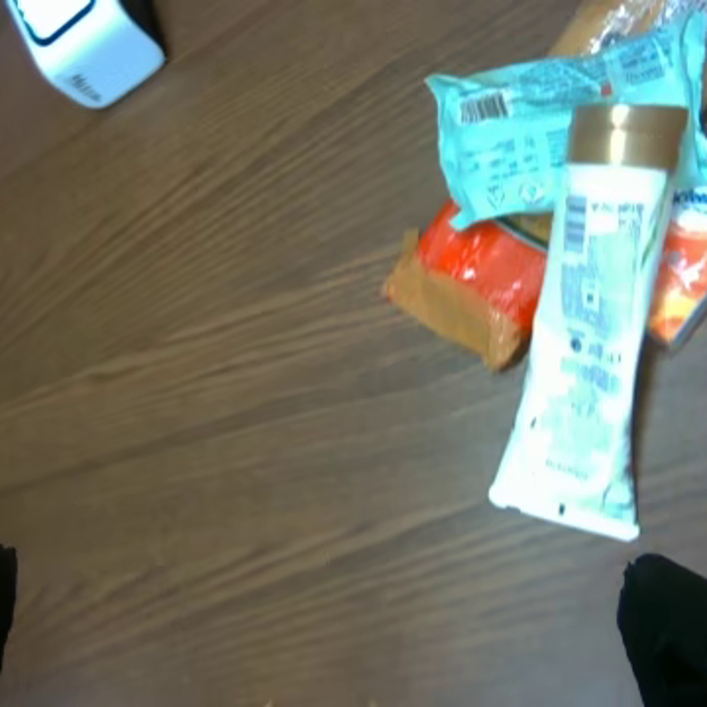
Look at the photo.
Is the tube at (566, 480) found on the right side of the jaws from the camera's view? yes
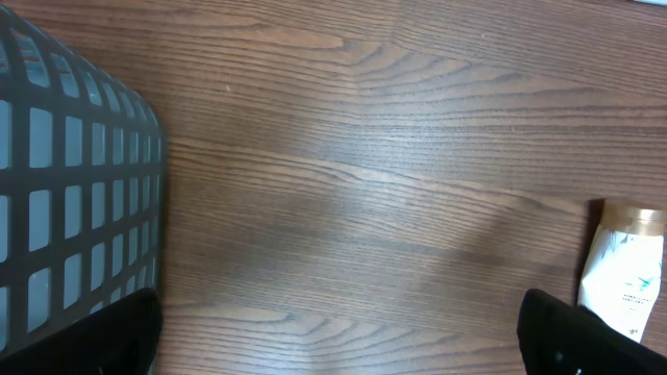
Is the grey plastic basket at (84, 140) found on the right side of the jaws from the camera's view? no
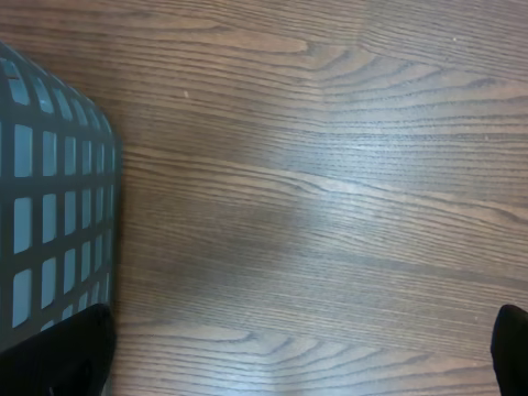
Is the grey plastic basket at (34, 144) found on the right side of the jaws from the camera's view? no
